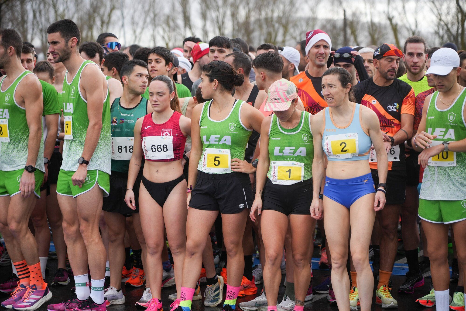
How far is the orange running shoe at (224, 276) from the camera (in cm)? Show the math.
Opposite edges: (224, 267), (224, 283)
True size across the line of sight ≈ 18.0 cm
Size in the image = 283 - 267 = 16 px
Focal length ≈ 970 px
Depth = focal length · true size / size in the image = 970 · 18.0 / 16 = 1091.2 cm
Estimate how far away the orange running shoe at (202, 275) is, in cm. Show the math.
Opposite edges: (203, 267), (199, 283)
True size across the line of sight ≈ 19.4 cm
Size in the image = √((203 - 199)² + (283 - 267)²) = 16 px
Depth = focal length · true size / size in the image = 970 · 19.4 / 16 = 1176.1 cm
